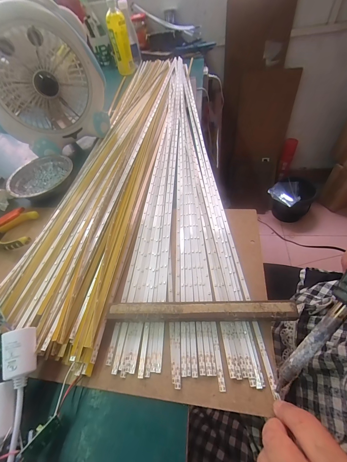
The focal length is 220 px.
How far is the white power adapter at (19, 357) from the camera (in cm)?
22.3
